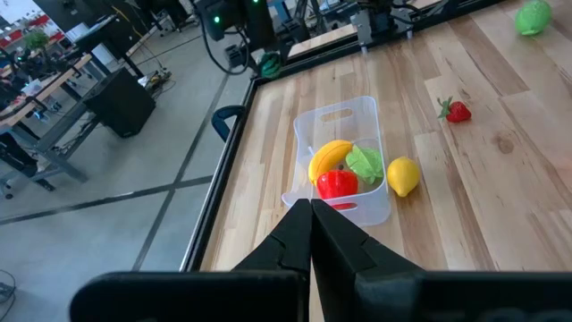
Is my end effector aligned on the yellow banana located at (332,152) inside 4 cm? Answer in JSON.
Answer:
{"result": false}
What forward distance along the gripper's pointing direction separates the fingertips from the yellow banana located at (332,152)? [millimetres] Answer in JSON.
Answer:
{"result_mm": 330}
